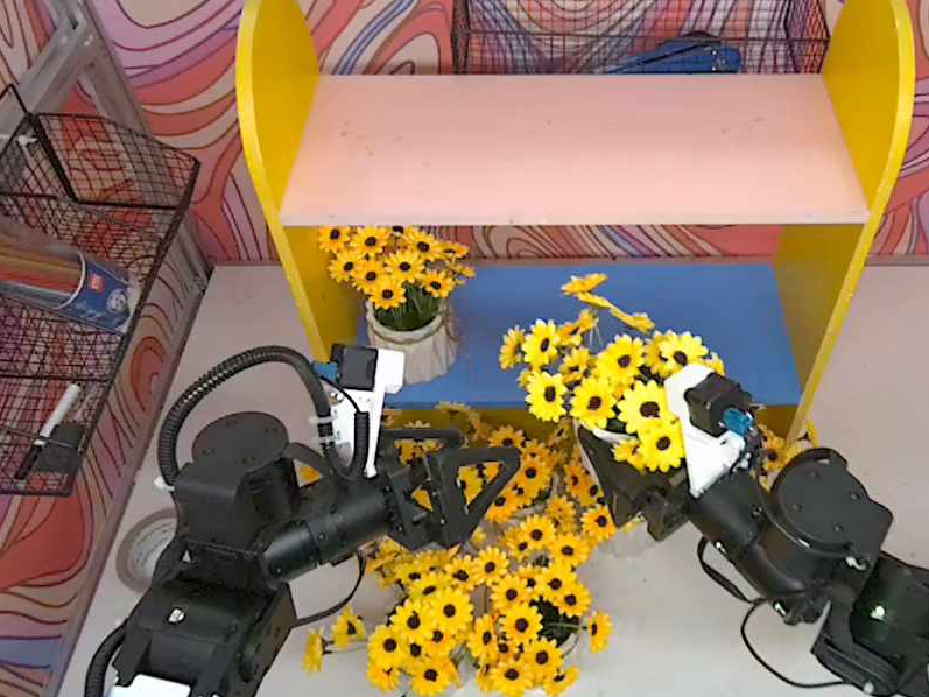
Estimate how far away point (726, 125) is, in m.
0.78
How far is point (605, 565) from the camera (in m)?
0.94
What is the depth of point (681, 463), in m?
0.60
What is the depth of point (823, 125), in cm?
78.1
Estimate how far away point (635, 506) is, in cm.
60.5
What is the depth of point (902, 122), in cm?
65.1
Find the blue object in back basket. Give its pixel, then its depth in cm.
(701, 54), 89.8 cm
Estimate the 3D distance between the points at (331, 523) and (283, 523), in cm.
4.0
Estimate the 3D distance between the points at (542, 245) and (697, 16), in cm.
39.7
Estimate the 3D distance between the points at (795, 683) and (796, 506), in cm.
13.1
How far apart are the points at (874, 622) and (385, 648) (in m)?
0.41
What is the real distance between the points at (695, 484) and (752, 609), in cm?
9.1
